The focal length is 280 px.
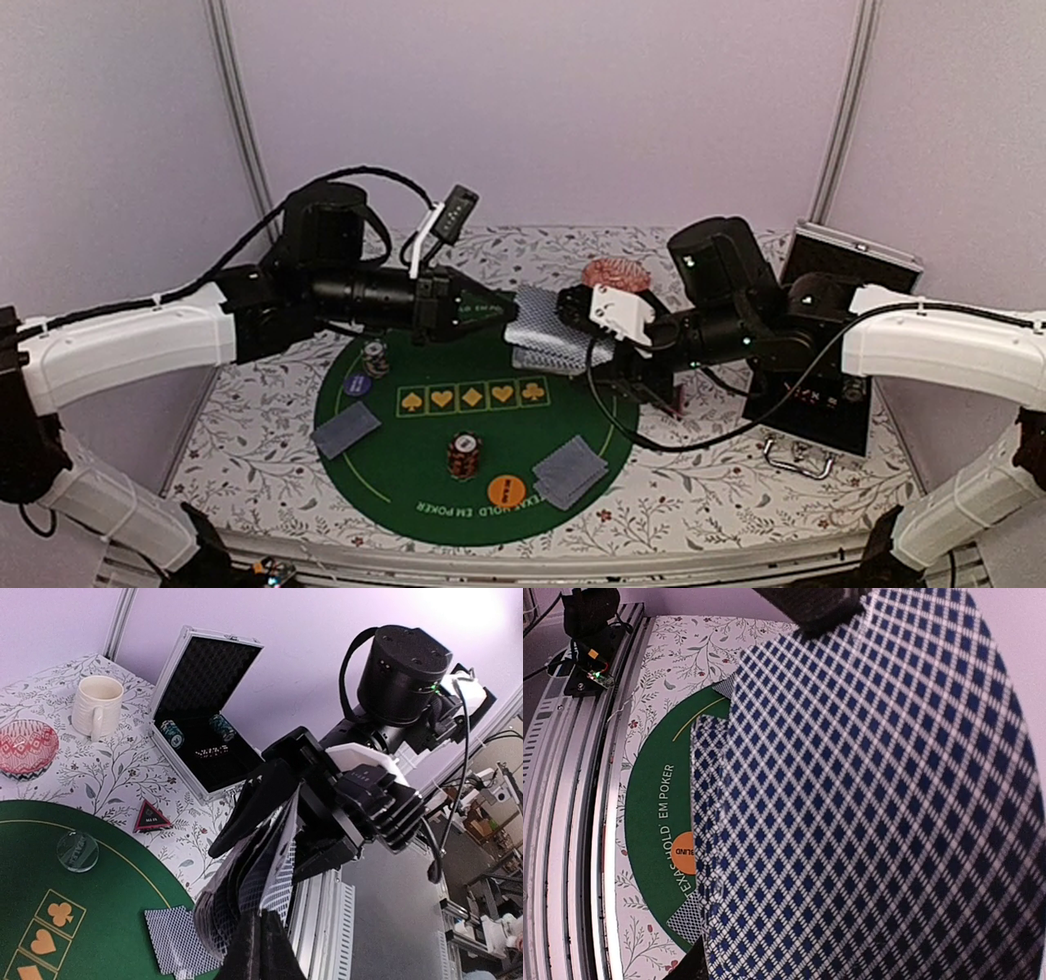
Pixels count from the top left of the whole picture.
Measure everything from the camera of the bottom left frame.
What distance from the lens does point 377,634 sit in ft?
0.53

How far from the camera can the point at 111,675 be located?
2.047ft

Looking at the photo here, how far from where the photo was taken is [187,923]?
0.33 meters

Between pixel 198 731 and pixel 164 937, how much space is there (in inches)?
17.33

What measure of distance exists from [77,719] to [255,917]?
513mm

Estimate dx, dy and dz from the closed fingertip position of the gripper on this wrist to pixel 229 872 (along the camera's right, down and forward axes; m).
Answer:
(-0.014, -0.010, 0.029)

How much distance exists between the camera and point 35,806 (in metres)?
0.32

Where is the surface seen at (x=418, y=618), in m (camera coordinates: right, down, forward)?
(0.371, -0.379, 0.503)

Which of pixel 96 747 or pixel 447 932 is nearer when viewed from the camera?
pixel 96 747

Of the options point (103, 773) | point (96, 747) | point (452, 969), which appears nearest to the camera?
point (103, 773)

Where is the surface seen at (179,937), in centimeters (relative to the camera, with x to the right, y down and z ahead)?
(-10.3, 20.2, 31.0)

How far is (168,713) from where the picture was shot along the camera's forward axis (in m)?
0.56

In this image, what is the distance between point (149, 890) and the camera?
1.110ft

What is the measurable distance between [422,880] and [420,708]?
2.364 feet

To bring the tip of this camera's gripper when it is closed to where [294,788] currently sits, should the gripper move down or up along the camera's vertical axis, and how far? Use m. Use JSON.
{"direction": "up", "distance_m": 0.047}

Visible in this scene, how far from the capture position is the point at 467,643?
19.46 inches

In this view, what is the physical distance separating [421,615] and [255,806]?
0.64 meters

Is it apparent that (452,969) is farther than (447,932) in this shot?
No

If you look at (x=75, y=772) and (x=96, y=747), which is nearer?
(x=75, y=772)

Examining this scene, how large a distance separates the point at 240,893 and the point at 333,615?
645mm

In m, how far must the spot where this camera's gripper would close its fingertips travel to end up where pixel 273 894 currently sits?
0.01

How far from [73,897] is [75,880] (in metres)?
0.03

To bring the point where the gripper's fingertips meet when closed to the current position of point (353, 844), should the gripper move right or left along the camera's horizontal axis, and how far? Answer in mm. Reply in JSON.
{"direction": "right", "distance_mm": 65}

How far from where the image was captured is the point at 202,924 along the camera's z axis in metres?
0.11

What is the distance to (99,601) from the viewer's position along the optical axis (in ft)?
1.75

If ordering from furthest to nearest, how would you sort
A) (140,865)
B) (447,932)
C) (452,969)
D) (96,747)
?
1. (447,932)
2. (452,969)
3. (96,747)
4. (140,865)

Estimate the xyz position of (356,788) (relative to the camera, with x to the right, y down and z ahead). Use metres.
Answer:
(0.044, 0.004, 0.122)
